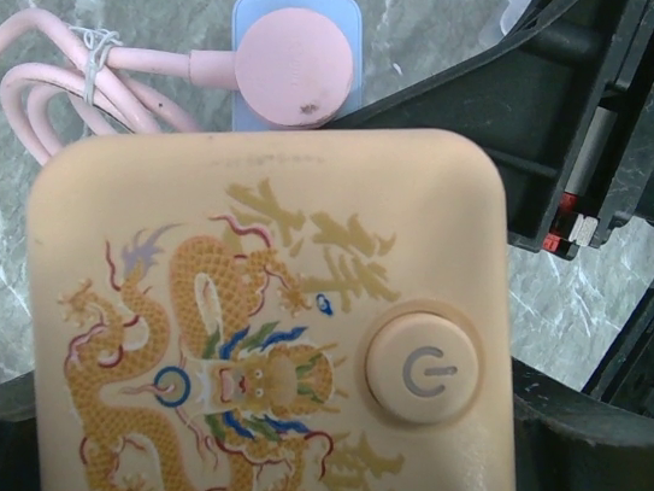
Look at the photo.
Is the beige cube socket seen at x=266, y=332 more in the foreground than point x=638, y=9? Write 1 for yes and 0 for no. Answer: 1
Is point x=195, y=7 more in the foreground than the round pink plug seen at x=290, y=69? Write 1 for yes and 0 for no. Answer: 0
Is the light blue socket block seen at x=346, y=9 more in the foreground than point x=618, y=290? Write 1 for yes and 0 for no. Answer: 1
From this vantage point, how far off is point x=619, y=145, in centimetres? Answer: approx. 15.1 centimetres
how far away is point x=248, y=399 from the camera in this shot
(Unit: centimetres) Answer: approx. 5.6 centimetres
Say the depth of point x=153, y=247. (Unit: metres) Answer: approx. 0.056 metres
